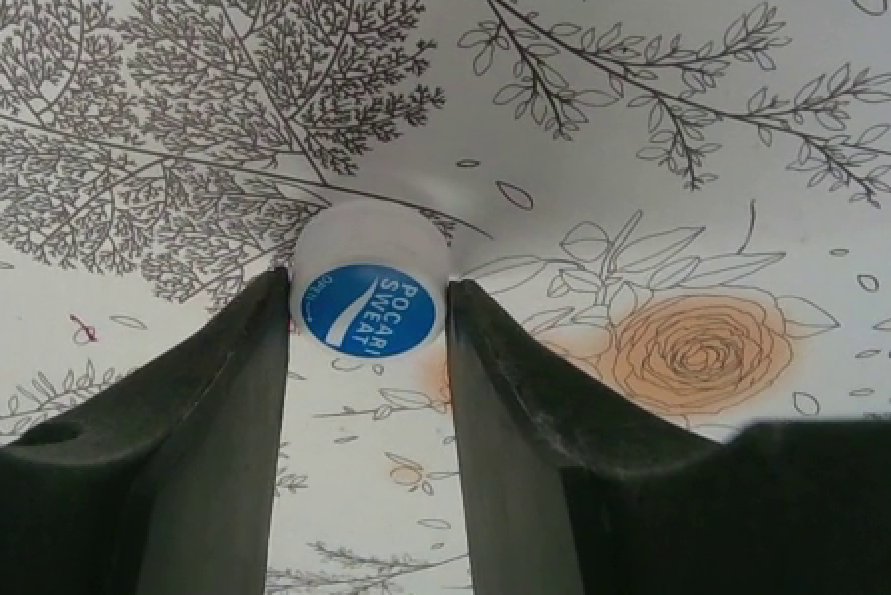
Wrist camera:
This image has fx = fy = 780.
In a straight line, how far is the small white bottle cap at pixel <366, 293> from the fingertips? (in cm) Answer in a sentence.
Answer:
Right now, the small white bottle cap at pixel <366, 293> is 1.1 cm from the gripper tips.
